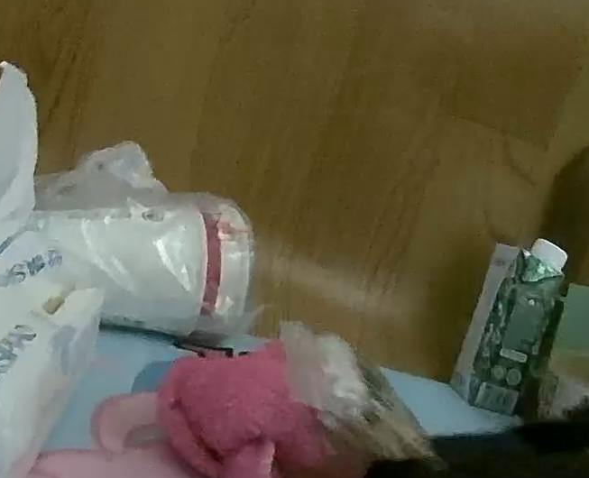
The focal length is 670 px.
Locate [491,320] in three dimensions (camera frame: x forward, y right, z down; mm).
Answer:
(466, 141, 55)

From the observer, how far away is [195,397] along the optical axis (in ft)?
0.793

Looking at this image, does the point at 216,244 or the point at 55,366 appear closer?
the point at 55,366

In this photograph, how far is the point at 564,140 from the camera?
20.17 inches

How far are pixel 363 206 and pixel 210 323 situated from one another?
0.559 feet

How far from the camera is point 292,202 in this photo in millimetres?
495

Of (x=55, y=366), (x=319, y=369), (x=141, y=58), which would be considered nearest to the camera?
(x=55, y=366)

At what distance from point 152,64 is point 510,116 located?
268 millimetres

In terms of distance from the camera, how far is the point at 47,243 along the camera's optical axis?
287mm

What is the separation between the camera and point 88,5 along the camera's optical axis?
0.448 metres

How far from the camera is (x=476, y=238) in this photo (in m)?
0.521

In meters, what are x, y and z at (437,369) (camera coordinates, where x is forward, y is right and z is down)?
(0.522, 0.115, 0.101)

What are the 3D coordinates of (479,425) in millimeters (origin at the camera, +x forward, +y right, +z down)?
(416, 122, 118)

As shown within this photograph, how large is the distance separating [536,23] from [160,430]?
16.03 inches

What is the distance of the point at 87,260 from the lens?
1.135ft

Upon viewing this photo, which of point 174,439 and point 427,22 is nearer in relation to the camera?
point 174,439

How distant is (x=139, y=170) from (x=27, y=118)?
0.177m

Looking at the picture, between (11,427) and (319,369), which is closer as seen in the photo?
(11,427)

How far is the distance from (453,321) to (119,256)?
286 millimetres

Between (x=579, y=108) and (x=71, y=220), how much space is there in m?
0.392

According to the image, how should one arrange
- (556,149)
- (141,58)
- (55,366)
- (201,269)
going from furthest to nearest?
1. (556,149)
2. (141,58)
3. (201,269)
4. (55,366)

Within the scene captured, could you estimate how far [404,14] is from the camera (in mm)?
472

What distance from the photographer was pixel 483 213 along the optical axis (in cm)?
51.8
